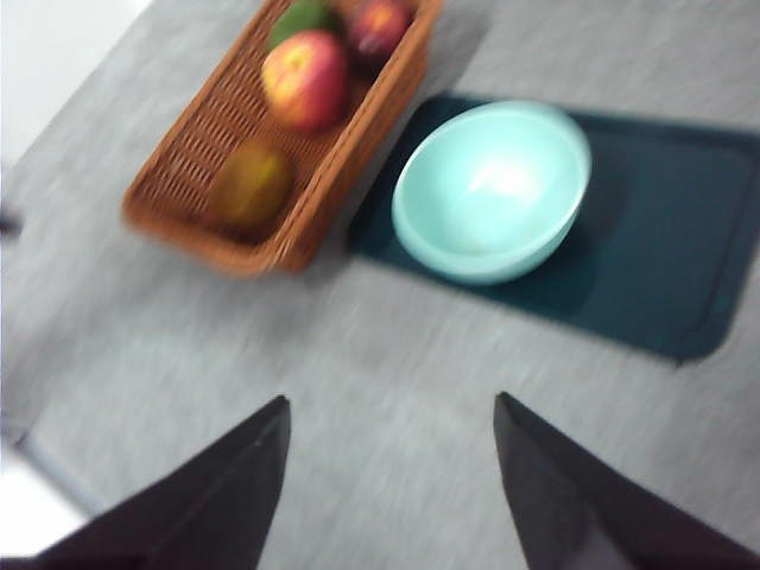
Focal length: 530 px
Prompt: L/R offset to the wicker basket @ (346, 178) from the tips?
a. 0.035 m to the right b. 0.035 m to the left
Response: b

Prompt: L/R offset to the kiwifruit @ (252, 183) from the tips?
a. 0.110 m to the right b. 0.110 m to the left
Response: b

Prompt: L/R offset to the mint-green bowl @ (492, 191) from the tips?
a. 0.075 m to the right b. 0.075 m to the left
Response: a

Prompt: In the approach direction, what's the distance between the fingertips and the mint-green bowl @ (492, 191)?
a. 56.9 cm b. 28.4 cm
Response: b

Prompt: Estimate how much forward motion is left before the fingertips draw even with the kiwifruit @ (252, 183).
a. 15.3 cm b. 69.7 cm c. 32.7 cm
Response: c

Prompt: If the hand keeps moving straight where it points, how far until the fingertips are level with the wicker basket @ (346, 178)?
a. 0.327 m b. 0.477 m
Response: a

